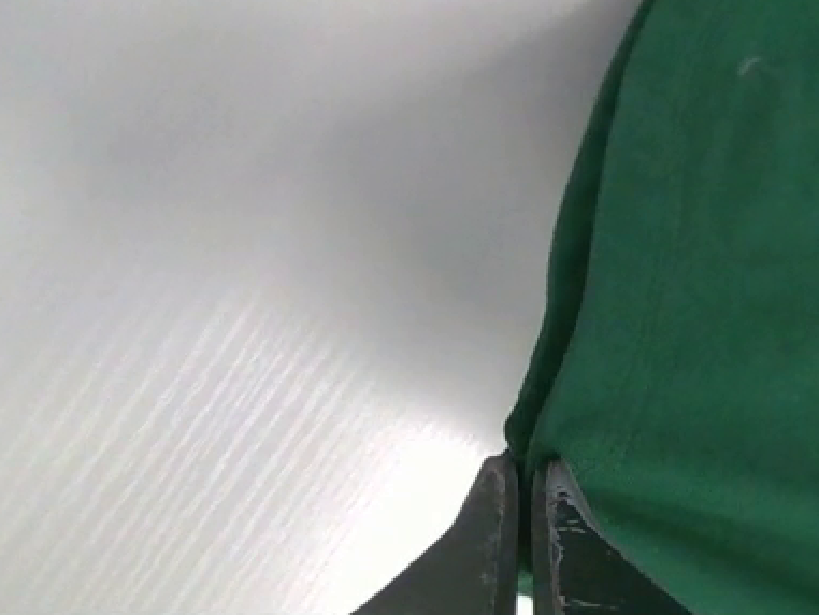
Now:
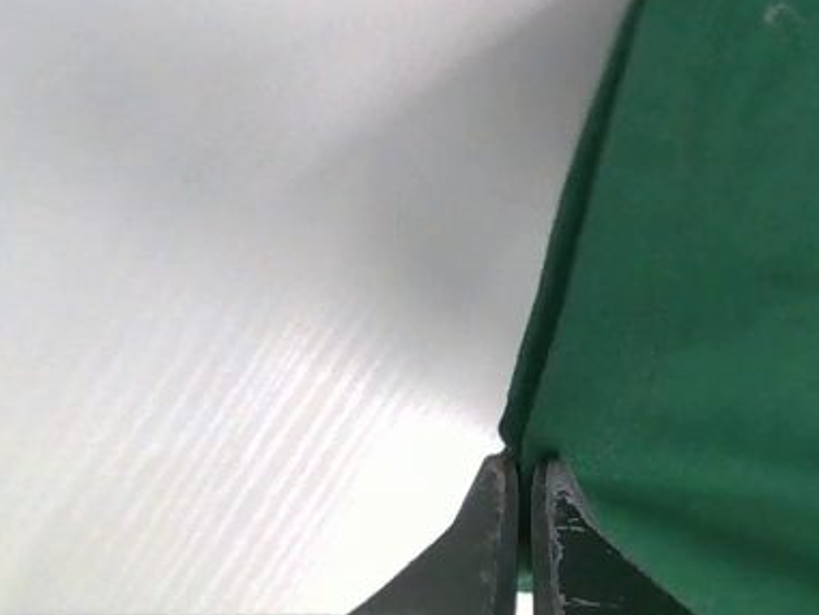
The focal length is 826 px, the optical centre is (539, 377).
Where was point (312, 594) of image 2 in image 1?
[279, 614]
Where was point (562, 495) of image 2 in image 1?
on the gripper
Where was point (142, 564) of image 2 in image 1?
[104, 584]
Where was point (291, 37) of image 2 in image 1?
[280, 54]
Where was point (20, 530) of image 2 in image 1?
out of view
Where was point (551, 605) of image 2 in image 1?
on the gripper
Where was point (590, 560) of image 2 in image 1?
on the gripper
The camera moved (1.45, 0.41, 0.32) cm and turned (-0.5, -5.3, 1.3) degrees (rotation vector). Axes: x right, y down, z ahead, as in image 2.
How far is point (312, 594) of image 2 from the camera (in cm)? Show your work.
In image 1: (279, 614)
Lens distortion: small
With the camera's turn undone = (279, 614) rotated by (0.5, 5.3, -1.3) degrees = (367, 605)
Shift in x = 367 − 312 = 55 px
Pixels from centre = 367 − 539 = -172 px
Depth = (focal length × move right − pixels from centre × move ahead) / shift = (826 × 1.45 − (-172) × 0.32) / 55 = (1197.7 − (-55.04)) / 55 = 1252.74 / 55 = 22.8 cm
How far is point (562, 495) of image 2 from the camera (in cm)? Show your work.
In image 1: it moves with the camera, so can't triangulate
Estimated depth ≈ 12.0 cm
